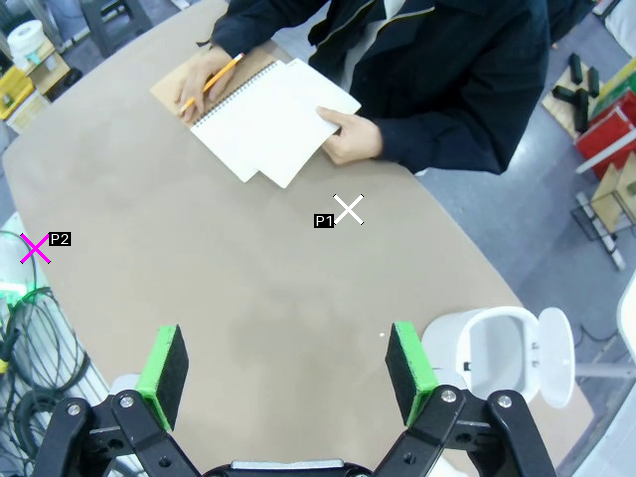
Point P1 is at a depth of 21.8 inches.
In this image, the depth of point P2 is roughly 20.0 inches.
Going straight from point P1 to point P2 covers 22.0 inches.
